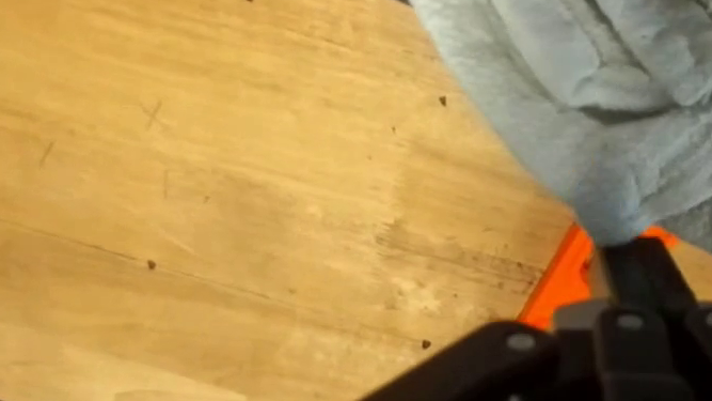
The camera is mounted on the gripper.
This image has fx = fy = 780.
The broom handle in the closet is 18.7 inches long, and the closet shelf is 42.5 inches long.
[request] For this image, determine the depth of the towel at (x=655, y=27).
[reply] 15.0 cm
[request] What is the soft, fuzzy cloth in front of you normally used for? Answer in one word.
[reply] Drying
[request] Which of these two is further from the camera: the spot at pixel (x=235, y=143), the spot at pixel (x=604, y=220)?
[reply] the spot at pixel (x=235, y=143)
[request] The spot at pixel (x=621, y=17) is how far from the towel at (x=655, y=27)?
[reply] 0.7 cm
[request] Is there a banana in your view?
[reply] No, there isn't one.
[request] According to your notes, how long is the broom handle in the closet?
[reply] 18.7 inches
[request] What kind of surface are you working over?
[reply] It is a light-coloured wooden surface with some scratches and dark marks.
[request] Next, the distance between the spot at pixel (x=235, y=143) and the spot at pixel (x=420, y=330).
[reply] 13.6 cm
